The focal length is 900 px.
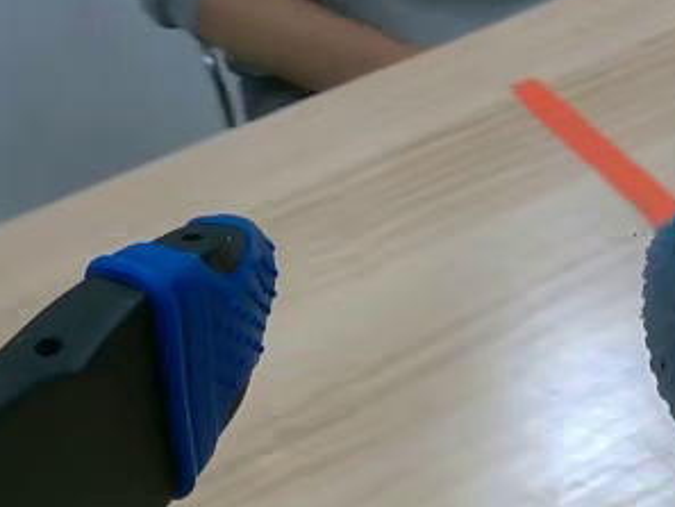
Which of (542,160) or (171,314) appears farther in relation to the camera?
(542,160)

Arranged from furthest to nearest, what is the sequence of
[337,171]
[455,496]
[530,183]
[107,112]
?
1. [107,112]
2. [337,171]
3. [530,183]
4. [455,496]

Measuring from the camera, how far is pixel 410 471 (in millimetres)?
354

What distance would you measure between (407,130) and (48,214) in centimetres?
20.7

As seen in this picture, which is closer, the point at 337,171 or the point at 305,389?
the point at 305,389

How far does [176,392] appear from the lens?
0.113m

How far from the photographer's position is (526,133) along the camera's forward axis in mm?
482

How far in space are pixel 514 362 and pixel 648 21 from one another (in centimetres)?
27.1

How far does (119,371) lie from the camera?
0.101 metres

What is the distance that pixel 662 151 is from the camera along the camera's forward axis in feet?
1.482

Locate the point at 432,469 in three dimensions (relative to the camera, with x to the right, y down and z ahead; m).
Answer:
(0.038, 0.085, 0.353)

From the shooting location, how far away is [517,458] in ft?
1.142

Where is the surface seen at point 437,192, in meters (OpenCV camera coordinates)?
(0.052, -0.032, 0.463)

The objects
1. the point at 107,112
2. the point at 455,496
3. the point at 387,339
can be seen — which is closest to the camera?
the point at 455,496

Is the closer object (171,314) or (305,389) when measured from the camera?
(171,314)

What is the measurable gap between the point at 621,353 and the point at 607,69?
0.205 meters

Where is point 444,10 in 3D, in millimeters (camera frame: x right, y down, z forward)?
(88, -201, 727)

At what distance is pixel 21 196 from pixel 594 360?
3.032ft

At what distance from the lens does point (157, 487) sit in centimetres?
11.5

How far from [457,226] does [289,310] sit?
0.306ft

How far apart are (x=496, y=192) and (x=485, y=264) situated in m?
0.051

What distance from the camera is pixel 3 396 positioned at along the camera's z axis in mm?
86

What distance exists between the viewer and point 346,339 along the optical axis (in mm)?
406
